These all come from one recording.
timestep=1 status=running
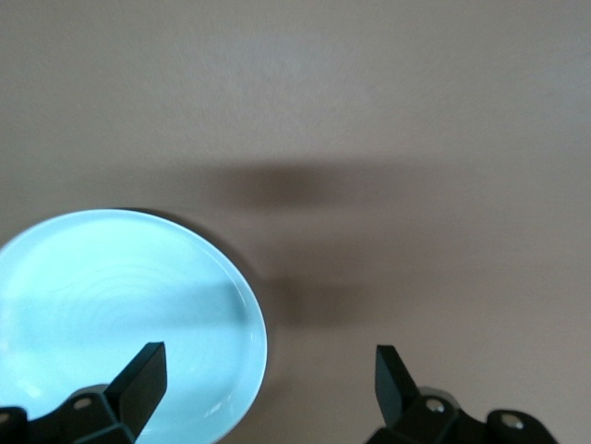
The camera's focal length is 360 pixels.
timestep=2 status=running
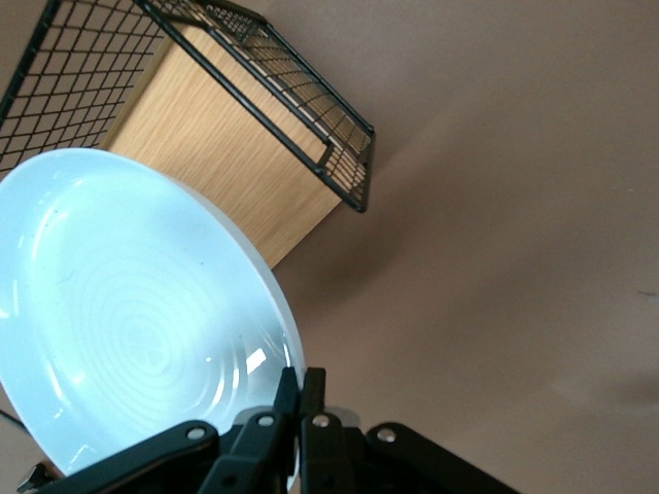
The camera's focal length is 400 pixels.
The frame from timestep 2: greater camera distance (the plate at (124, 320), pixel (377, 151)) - Pixel (377, 151)
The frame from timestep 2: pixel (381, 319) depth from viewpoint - 0.513 meters
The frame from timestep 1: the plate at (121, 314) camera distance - 0.242 meters
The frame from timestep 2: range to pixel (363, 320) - 0.517 meters
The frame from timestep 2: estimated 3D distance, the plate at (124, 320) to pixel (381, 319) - 0.361 meters
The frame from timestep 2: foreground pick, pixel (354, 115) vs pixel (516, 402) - Pixel (354, 115)
